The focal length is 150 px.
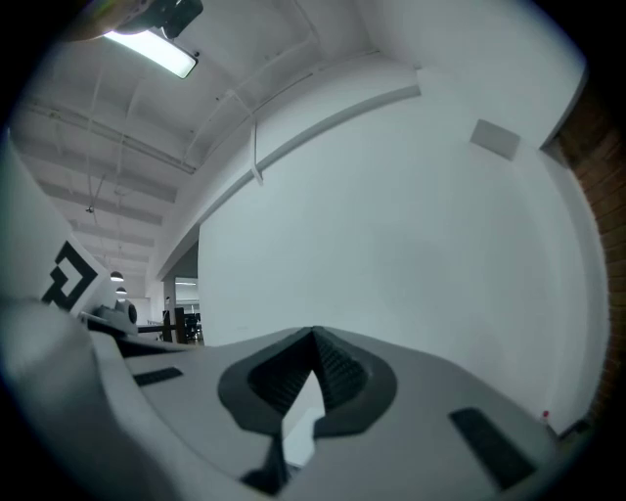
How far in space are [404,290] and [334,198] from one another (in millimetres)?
509

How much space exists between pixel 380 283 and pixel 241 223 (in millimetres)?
975

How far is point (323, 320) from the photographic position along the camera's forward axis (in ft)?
2.02

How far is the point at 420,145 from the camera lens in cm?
52.4

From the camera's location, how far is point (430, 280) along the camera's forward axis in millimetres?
450

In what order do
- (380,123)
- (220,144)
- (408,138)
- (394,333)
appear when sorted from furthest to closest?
(220,144), (380,123), (408,138), (394,333)

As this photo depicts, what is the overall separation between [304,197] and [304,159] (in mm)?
275

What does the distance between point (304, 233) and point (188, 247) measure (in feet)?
6.75

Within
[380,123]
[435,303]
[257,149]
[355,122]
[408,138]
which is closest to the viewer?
[435,303]

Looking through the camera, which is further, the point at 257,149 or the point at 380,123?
the point at 257,149

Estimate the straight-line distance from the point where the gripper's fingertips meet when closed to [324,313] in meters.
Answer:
0.56

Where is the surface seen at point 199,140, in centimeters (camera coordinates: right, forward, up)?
(-161.3, 146.1, 155.2)

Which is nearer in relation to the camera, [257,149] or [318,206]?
[318,206]

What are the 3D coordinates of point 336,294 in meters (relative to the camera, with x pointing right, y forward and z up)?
(0.096, 0.608, -0.182)

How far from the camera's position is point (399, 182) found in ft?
1.82

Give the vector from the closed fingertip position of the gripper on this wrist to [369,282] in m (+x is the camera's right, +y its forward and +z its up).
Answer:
(0.223, 0.450, -0.070)

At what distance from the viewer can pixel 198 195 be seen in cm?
151.3

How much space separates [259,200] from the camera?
953 millimetres

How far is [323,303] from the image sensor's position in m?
0.63

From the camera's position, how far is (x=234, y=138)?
4.435ft

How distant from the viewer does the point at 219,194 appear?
45.79 inches

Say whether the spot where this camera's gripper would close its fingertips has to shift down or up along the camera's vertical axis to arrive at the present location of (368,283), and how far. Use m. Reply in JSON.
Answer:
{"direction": "down", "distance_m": 0.074}

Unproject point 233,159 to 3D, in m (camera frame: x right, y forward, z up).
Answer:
(-0.797, 1.213, 0.897)

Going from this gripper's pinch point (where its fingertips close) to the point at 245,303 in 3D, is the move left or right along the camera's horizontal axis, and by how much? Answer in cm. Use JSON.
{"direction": "left", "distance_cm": 42.5}

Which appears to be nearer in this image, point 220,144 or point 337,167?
point 337,167

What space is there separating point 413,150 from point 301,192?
2.000ft

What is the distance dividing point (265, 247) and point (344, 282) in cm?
50.6
